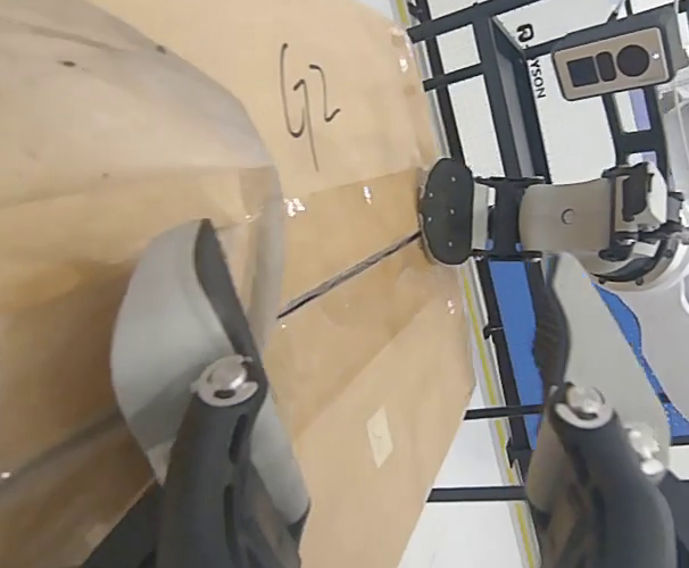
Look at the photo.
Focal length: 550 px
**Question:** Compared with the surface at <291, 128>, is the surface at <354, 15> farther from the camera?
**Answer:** Yes.

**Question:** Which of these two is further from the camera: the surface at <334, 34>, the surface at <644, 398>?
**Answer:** The surface at <334, 34>.

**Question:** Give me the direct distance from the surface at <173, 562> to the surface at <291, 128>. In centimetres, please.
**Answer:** 15.8 centimeters.

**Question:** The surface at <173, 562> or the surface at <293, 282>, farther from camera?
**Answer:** The surface at <293, 282>.

